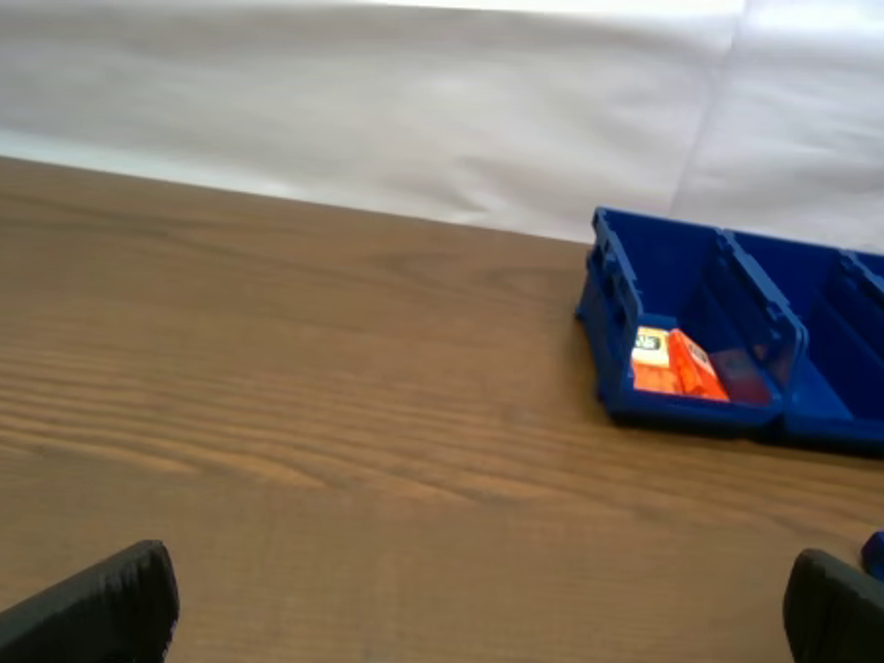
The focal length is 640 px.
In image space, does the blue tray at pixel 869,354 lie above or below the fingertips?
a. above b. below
a
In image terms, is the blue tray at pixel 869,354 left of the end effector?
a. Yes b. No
b
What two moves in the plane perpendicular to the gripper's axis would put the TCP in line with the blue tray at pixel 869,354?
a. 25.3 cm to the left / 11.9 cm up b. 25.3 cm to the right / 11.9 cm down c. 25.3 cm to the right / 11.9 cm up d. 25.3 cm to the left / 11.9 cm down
b
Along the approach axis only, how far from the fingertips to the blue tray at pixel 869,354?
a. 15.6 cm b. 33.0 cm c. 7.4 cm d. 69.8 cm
b
